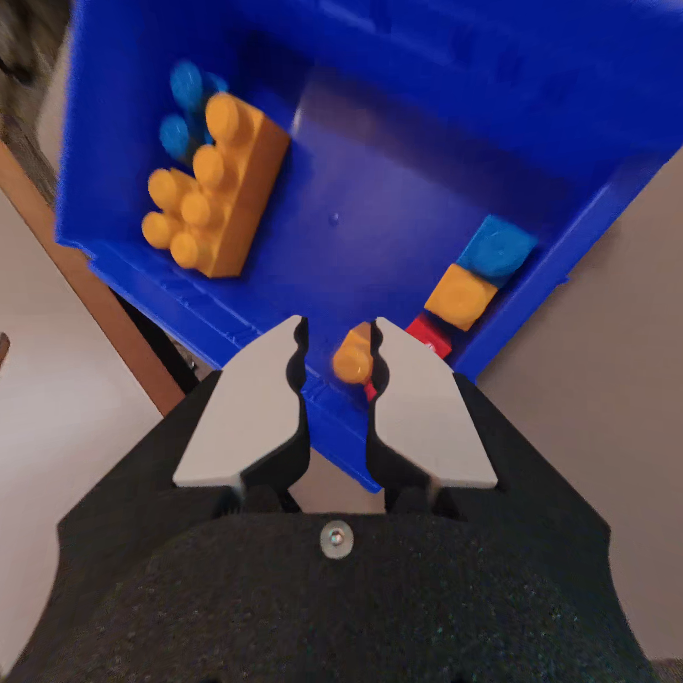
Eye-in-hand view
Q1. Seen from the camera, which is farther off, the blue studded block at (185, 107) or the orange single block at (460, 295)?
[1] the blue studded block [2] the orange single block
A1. [1]

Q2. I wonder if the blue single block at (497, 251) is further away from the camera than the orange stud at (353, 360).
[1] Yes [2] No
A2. [2]

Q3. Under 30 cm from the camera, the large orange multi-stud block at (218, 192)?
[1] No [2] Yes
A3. [2]

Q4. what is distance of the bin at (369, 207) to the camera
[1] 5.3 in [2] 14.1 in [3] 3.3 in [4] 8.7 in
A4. [4]

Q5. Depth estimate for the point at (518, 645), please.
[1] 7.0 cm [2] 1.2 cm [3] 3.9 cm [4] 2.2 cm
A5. [3]

